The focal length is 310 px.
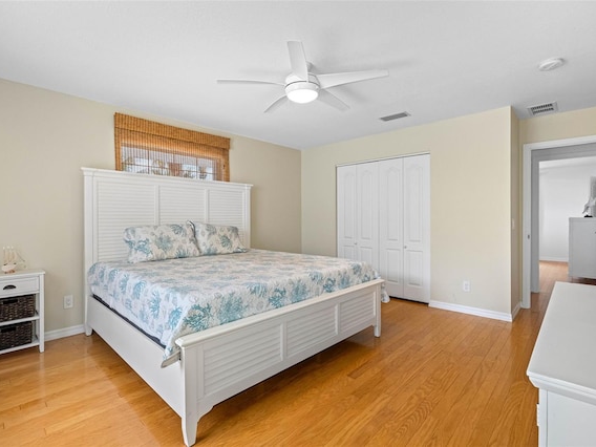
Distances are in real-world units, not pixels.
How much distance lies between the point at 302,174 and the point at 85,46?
377cm

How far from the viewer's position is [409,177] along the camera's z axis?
13.9ft

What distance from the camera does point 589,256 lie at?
18.2 ft

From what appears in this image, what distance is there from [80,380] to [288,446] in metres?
1.65

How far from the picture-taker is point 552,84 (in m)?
2.78

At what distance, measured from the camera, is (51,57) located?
2308 millimetres

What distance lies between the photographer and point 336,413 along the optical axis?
1.83m

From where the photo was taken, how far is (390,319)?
350 cm

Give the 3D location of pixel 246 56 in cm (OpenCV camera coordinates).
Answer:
(-39, -125, 229)

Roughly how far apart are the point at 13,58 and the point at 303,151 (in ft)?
12.9

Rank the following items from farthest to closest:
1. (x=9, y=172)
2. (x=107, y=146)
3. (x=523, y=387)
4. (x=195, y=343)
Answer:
1. (x=107, y=146)
2. (x=9, y=172)
3. (x=523, y=387)
4. (x=195, y=343)

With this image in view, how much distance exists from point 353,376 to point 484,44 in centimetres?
255

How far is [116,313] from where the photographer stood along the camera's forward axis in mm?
2454

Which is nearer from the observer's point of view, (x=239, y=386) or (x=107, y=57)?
(x=239, y=386)

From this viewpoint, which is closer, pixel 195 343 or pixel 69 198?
pixel 195 343

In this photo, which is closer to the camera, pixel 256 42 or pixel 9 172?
pixel 256 42

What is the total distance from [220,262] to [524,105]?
11.8 ft

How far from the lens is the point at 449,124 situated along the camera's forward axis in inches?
150

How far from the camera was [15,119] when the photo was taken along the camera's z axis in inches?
108

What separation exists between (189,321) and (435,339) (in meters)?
2.38

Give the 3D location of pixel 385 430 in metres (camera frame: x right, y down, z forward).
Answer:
(0.48, 1.14, 1.69)

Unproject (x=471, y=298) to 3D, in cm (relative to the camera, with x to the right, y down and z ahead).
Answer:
(209, 90, 368)

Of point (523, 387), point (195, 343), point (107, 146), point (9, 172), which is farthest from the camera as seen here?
point (107, 146)
